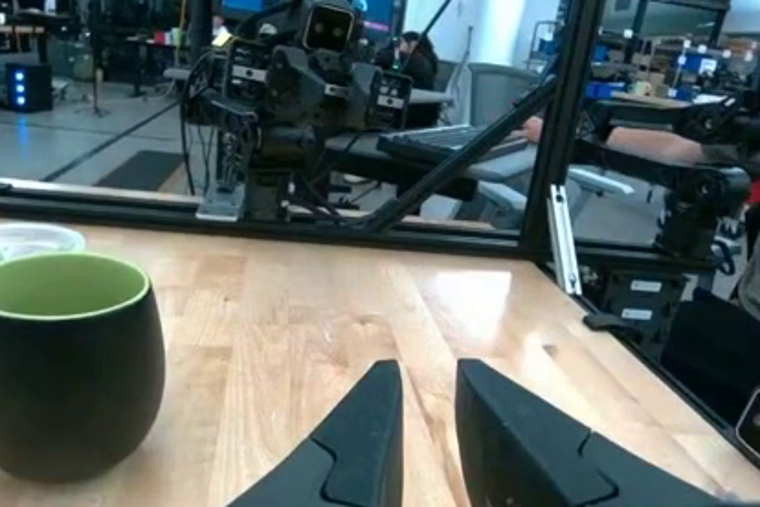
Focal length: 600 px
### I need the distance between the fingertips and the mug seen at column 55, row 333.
~22.3 cm

